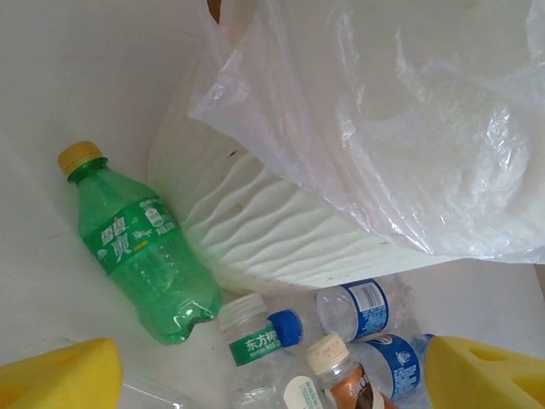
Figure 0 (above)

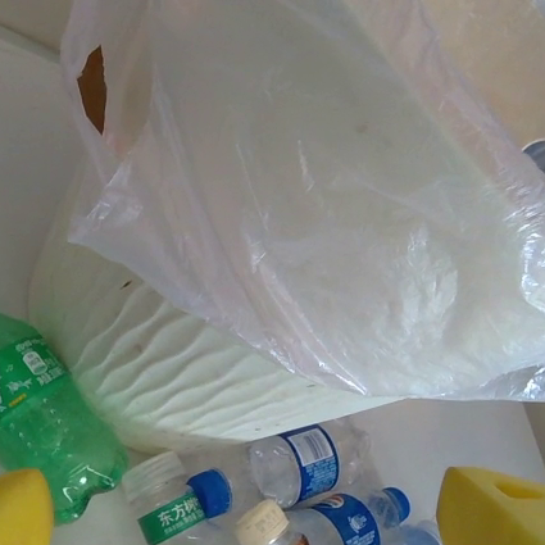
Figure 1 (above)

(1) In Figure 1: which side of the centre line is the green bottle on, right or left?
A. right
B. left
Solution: B
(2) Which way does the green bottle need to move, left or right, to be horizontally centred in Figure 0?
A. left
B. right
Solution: B
